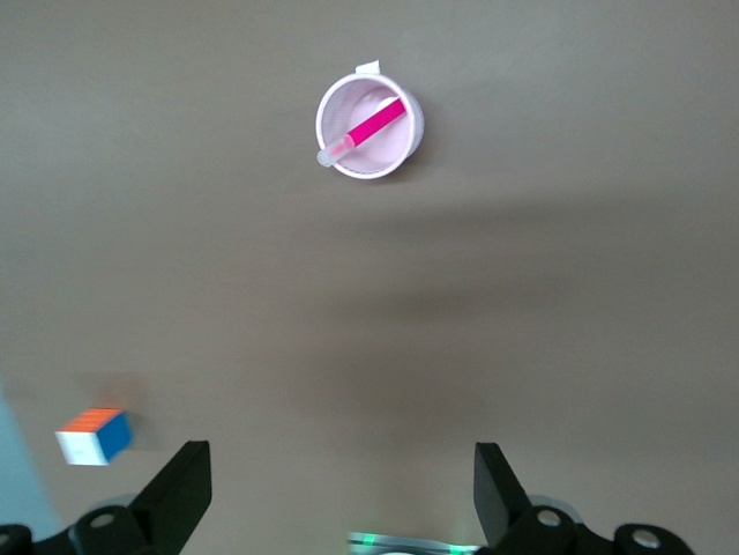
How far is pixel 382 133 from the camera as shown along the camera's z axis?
47.5 centimetres

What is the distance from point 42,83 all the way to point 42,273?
0.259 meters

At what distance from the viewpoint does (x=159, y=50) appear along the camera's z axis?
497 millimetres

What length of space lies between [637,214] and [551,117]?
0.446ft

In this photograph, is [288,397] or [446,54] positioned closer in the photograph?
[446,54]

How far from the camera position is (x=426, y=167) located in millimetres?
486

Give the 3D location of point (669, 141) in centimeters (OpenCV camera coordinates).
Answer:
(28.9, -13.8, 43.3)

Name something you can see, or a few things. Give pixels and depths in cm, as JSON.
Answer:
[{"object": "small multicoloured cube", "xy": [96, 435], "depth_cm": 64.9}]

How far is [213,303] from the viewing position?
59.7 cm

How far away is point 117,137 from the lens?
1.779 feet

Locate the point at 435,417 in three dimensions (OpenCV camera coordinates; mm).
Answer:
(83, 179, 592)

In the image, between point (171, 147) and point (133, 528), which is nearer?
point (133, 528)

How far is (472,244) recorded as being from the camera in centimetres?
50.4

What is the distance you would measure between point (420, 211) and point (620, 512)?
48.0 centimetres

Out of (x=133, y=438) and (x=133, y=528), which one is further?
(x=133, y=438)

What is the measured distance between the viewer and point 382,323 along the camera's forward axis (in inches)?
22.03

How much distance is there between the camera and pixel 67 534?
0.105m

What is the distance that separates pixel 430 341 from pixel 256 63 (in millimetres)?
375
